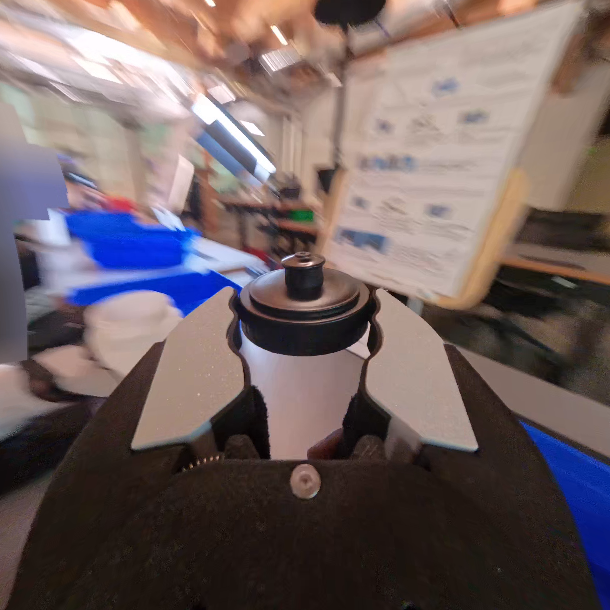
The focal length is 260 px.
**How far away does the point at [538, 68] sit from the point where this was shot? Answer in a sentence.**
The distance between the camera and the point at [538, 68] comes out to 368 millimeters.

**How far does the point at [261, 347] lie from the point of view of this shot? Answer in a sentence.**
The point at [261, 347] lies at roughly 115 millimeters from the camera.

**Let me check the distance from the point at [310, 222] to the point at [538, 68]. Answer in a sentence.**
The point at [310, 222] and the point at [538, 68] are 2245 millimeters apart.

**What's the camera depth reading for the point at [364, 395]? Answer in a sentence.**
As far as I can tell, the point at [364, 395] is 72 millimeters from the camera.

**What's the range from the camera to the point at [481, 19]? Answer in a sentence.**
In this image, the depth of the point at [481, 19] is roughly 3160 millimeters.

**Would you say the point at [518, 235] or the point at [310, 222] is farther from the camera? Answer in a sentence.**
In this photo, of the point at [518, 235] and the point at [310, 222], the more distant one is the point at [310, 222].

**In this photo, does the point at [478, 407] lie less than 30 millimeters from the point the shot was taken from? (Y/N)**
N

